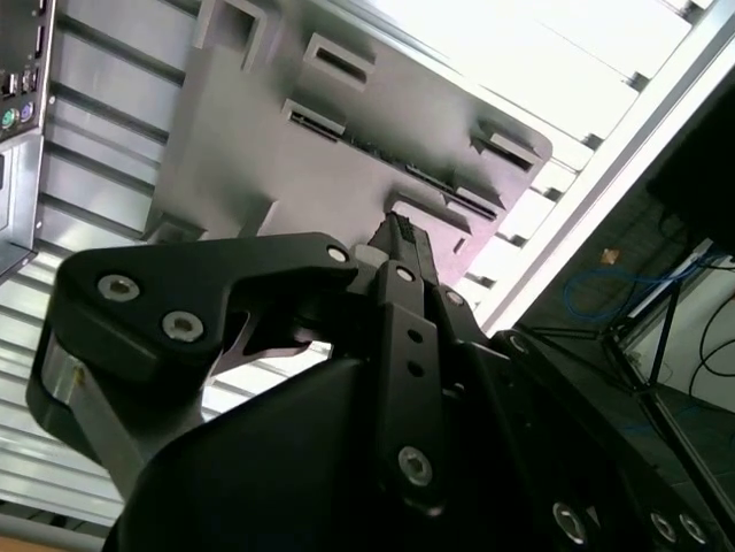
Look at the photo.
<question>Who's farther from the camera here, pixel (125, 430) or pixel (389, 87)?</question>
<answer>Pixel (389, 87)</answer>
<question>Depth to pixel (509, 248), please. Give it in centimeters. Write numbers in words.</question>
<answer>Thirty-three centimetres</answer>
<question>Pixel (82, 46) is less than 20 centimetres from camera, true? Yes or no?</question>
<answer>No</answer>
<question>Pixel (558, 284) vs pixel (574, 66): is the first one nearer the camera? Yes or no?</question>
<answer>No</answer>
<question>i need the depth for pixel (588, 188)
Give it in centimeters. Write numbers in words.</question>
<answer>Thirty centimetres</answer>
